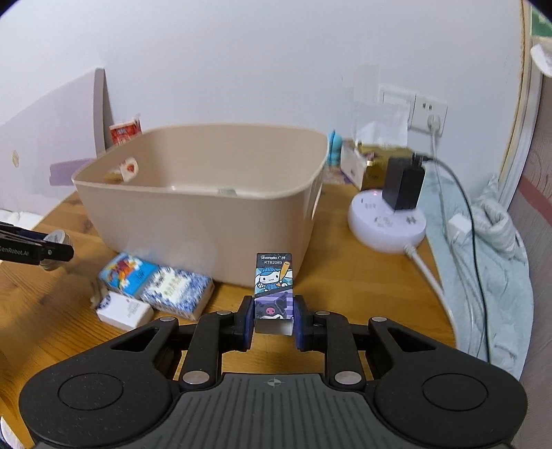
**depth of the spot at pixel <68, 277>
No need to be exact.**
The distance between the lens and the spot at pixel <68, 277> is 27 centimeters.

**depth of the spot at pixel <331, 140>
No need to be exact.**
The distance between the lens and the spot at pixel <331, 140> is 47 centimeters.

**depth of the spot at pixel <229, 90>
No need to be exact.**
The distance between the lens and the spot at pixel <229, 90> is 54 centimeters.

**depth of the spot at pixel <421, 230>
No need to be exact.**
The distance between the lens and the spot at pixel <421, 230> is 29 centimeters.

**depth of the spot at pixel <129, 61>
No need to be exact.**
The distance between the lens and the spot at pixel <129, 61> is 51 centimeters.

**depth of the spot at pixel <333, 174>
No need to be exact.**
The distance between the lens and the spot at pixel <333, 174> is 47 centimeters.

